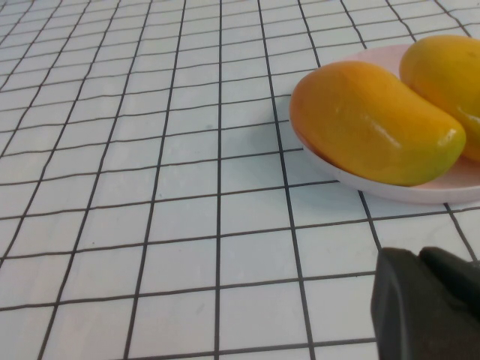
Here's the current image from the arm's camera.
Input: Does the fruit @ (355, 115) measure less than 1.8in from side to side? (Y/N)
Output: N
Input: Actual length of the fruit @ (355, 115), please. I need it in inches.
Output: Approx. 4.5in
